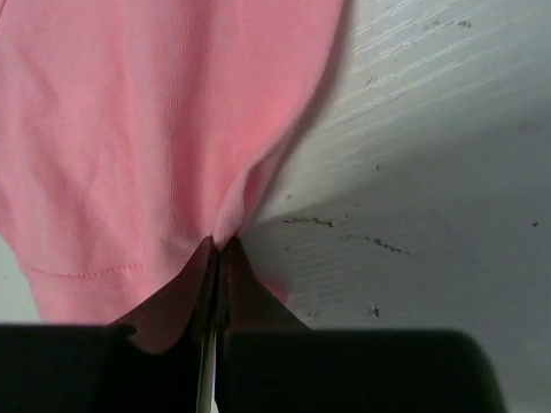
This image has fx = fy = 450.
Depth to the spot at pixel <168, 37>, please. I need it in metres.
0.113
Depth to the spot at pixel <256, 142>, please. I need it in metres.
0.122
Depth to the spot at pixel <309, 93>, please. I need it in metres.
0.110
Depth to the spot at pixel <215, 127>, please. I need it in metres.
0.125
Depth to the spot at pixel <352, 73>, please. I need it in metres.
0.105
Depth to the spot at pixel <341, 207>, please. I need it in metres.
0.125
